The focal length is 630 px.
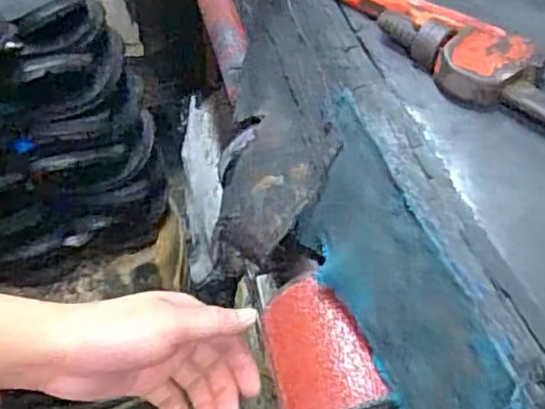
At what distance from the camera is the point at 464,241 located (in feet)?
0.986

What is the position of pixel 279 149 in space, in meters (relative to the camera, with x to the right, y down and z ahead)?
(0.006, -0.042, 0.479)

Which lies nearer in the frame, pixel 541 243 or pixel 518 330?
pixel 518 330

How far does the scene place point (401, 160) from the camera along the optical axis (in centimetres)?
34.3

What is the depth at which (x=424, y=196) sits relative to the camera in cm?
32.3

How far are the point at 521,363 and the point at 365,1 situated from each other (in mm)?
286

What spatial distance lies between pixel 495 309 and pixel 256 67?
0.341 m

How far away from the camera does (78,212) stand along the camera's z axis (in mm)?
813

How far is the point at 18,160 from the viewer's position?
73.6 cm

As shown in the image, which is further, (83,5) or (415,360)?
(83,5)

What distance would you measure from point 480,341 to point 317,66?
23.7 centimetres

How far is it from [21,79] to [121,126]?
5.78 inches

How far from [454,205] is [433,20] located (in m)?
0.148

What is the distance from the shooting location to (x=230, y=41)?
65.8 centimetres

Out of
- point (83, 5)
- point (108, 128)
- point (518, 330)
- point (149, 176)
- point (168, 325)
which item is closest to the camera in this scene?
point (518, 330)

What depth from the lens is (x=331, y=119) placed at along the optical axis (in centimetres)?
40.0

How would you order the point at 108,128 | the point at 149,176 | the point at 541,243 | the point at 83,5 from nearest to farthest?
the point at 541,243 → the point at 83,5 → the point at 108,128 → the point at 149,176

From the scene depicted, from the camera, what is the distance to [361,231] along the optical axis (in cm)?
36.0

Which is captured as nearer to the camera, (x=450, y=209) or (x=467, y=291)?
(x=467, y=291)

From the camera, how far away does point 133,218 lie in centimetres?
86.8

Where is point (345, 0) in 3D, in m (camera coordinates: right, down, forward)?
(0.054, -0.152, 0.454)

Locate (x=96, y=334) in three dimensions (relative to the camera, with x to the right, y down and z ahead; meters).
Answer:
(-0.104, 0.078, 0.404)

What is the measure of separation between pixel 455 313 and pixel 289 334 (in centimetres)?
15.3
